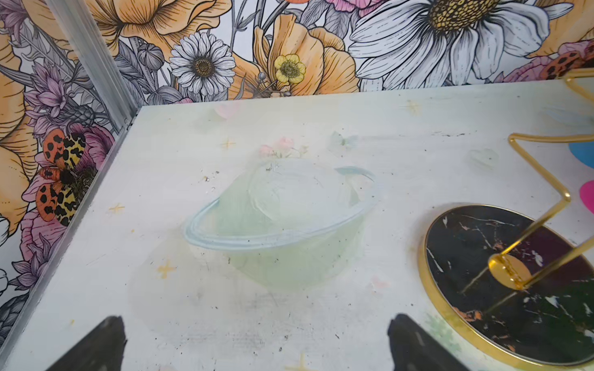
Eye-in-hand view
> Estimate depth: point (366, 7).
0.457 m
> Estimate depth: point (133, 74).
0.505 m
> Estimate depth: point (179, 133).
0.473 m
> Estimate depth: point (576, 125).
0.473 m
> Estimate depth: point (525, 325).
0.279 m
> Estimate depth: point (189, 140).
0.462 m
